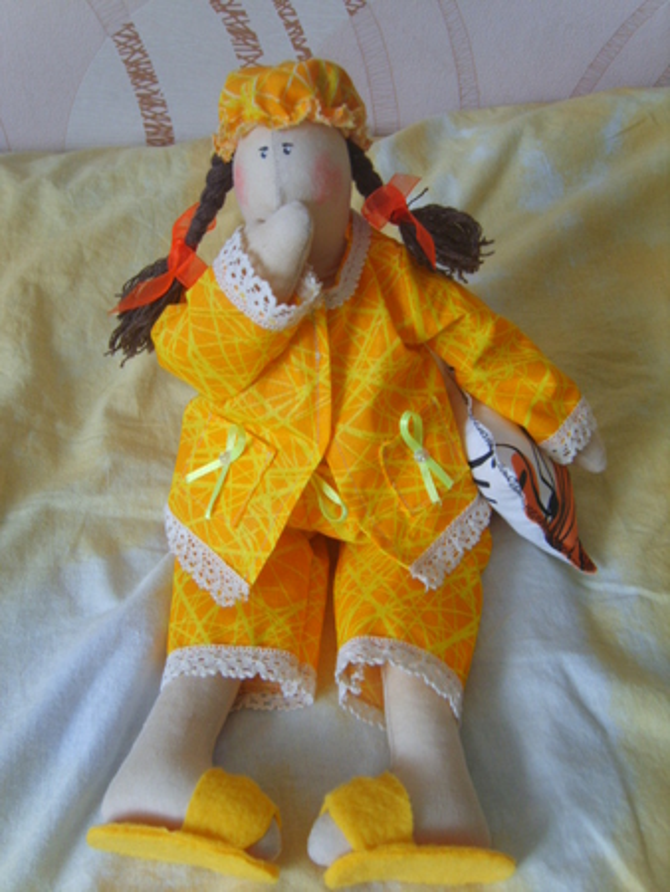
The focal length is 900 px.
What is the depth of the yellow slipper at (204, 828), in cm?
47.5
